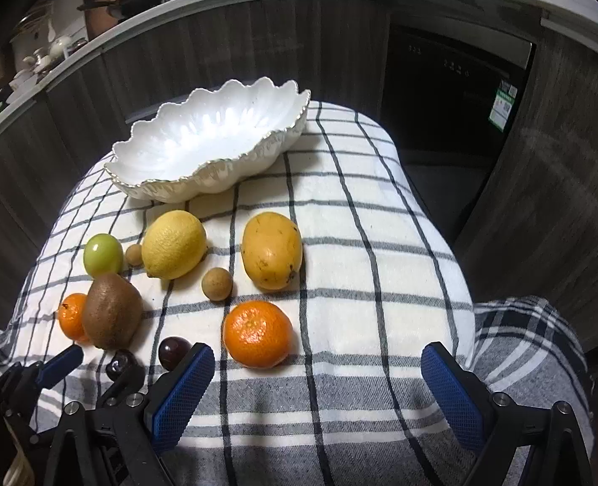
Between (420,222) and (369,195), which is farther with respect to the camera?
(369,195)

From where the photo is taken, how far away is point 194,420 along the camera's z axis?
0.460 feet

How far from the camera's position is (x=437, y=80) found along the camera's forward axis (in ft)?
2.107

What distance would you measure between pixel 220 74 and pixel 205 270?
2.698 ft

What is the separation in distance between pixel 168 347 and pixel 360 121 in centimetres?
40.8

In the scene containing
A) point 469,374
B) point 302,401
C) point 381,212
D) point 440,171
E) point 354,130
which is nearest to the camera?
point 469,374

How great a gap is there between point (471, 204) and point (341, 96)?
2.052ft

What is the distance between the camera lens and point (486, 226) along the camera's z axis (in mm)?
399

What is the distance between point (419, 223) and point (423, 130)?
822 millimetres

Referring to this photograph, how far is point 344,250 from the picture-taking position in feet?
0.744

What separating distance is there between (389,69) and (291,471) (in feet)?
3.207

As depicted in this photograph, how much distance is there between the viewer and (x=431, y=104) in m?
0.750

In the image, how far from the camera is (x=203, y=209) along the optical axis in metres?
0.280

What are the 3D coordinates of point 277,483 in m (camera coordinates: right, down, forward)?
(-0.017, 0.150, 0.111)

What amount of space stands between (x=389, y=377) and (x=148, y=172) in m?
0.382

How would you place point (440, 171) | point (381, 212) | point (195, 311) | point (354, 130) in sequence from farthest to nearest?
1. point (440, 171)
2. point (354, 130)
3. point (381, 212)
4. point (195, 311)

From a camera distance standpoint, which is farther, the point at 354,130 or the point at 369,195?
the point at 354,130

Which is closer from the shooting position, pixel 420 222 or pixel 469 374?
pixel 469 374

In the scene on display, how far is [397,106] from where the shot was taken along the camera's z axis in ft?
2.583

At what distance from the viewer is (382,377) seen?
0.154 metres

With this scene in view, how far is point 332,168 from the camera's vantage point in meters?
0.306

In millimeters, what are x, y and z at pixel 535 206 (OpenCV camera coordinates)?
(346, -67, 264)

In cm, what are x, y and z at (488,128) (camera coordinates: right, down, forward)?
(32.9, -21.7, 33.9)
